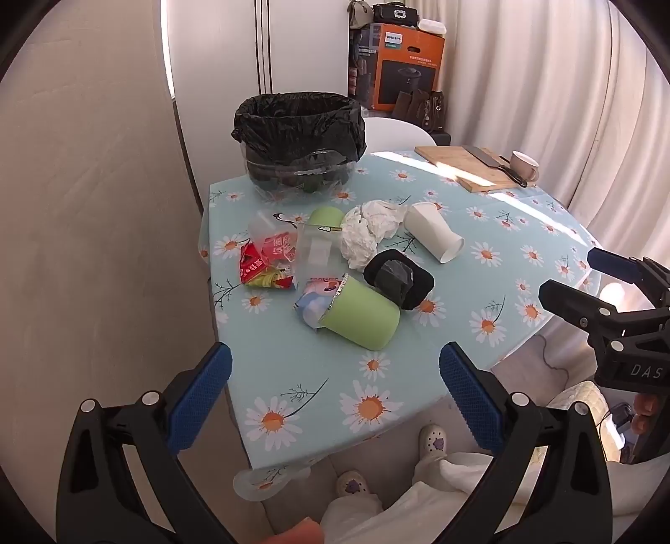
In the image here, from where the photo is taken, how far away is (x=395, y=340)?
0.304 m

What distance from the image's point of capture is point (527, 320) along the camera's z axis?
0.315 m

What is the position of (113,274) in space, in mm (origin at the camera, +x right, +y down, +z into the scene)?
(-408, 4, 348)

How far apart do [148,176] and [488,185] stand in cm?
97.2

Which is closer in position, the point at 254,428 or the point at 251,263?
the point at 254,428

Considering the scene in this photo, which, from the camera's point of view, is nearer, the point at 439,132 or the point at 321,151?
the point at 321,151

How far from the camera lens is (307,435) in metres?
0.227

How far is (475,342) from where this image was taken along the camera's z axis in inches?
11.68

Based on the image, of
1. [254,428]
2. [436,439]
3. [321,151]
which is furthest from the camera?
[436,439]

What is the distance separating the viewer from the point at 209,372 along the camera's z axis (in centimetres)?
8.7

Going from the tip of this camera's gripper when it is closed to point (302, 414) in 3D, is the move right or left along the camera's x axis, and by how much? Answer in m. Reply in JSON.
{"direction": "left", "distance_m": 0.034}

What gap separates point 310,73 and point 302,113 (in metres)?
0.960

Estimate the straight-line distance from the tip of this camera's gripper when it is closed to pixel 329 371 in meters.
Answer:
0.165

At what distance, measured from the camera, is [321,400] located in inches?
9.97

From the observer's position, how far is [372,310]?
28.3cm

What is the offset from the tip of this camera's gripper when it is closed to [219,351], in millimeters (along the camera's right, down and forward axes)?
(-48, -1, -32)

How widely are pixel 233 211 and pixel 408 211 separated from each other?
33.0 cm

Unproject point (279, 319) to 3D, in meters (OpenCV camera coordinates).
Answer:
(-0.069, 0.061, 0.321)

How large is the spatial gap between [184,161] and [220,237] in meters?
1.192

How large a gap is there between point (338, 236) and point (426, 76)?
4.518ft

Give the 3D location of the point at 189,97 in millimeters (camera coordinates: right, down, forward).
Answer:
(-756, -918, 963)

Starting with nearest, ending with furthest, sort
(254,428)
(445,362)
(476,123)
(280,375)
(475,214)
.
(445,362)
(254,428)
(280,375)
(475,214)
(476,123)

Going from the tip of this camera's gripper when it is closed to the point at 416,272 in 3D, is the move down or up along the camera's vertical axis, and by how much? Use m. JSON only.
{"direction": "up", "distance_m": 0.035}

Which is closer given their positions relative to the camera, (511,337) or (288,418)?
(288,418)

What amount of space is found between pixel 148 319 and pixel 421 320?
53.9 cm

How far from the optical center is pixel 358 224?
15.02 inches

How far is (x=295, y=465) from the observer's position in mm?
242
